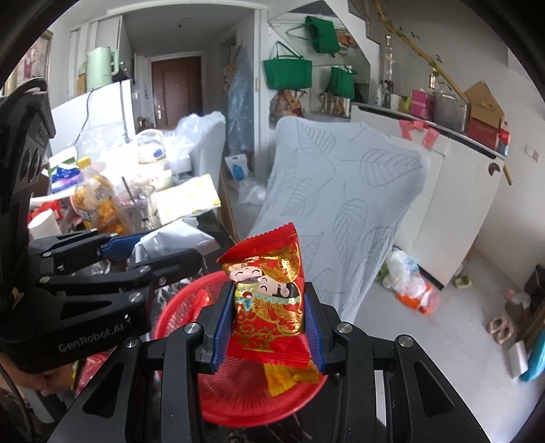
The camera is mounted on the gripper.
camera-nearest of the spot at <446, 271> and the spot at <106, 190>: The spot at <106, 190>.
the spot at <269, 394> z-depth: 7 inches.
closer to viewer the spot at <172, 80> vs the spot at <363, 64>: The spot at <363, 64>.
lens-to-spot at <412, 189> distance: 12 inches.
